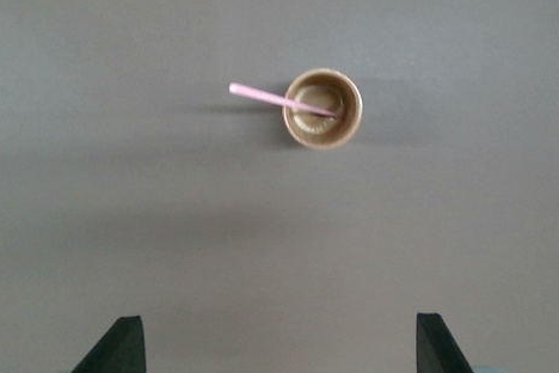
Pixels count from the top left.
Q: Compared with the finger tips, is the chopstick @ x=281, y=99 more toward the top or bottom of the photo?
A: The chopstick @ x=281, y=99 is closer to the top edge than the finger tips.
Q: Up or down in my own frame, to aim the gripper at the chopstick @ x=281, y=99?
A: You'd move up.
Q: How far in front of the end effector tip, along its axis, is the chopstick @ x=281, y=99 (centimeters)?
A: Around 31.9 cm to go.
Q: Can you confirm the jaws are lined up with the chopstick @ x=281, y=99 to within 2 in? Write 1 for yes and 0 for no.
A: 0
